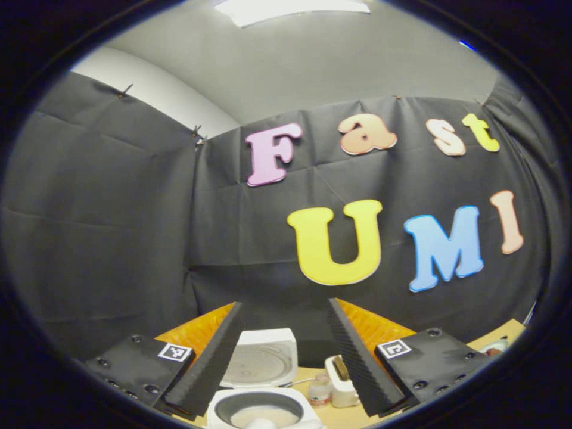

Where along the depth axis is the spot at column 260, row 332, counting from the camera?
35.2 cm

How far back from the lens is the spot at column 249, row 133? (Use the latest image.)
102.0 cm

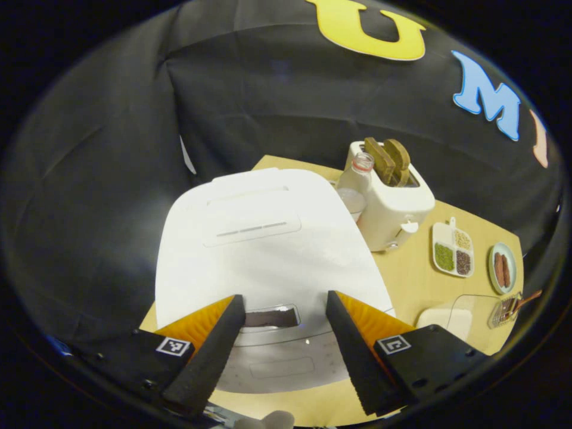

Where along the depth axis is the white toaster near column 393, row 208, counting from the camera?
28.3 cm

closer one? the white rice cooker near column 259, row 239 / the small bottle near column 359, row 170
the white rice cooker

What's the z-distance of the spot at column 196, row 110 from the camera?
43.8 cm

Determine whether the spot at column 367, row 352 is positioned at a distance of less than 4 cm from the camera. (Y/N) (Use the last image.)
N

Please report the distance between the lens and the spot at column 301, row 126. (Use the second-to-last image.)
92.7 cm

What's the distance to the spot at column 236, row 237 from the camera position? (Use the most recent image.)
19.5 cm

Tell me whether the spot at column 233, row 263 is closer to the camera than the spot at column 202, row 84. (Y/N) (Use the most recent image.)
Y

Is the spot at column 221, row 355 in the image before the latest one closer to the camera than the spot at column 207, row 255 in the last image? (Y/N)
Y

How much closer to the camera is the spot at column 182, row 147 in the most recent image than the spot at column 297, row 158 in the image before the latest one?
31.1 cm

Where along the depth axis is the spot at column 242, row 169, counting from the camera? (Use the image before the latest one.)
95.5 cm

